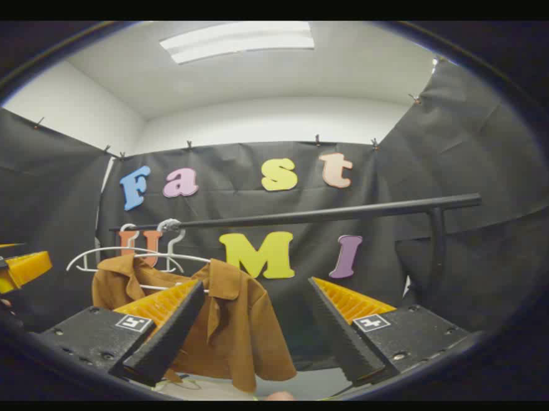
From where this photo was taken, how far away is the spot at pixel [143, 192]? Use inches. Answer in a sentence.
Relative to the camera, the spot at pixel [143, 192] sits at a depth of 48.2 inches.
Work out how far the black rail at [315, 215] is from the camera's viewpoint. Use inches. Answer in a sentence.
As far as I can tell, the black rail at [315, 215] is 9.7 inches from the camera.
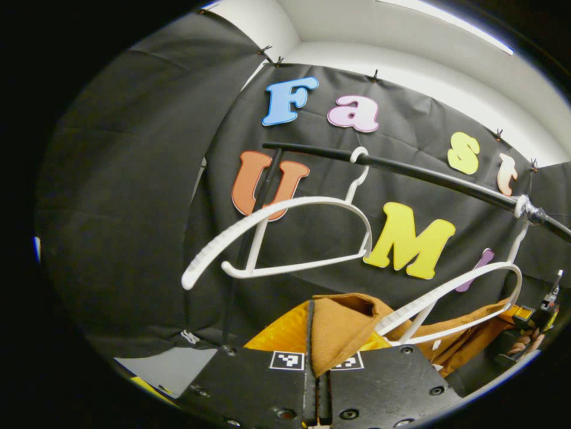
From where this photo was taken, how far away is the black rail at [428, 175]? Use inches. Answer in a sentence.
Relative to the camera, the black rail at [428, 175] sits at a depth of 6.1 inches.
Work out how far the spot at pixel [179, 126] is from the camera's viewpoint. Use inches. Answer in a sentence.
As far as I can tell, the spot at pixel [179, 126] is 22.0 inches from the camera.
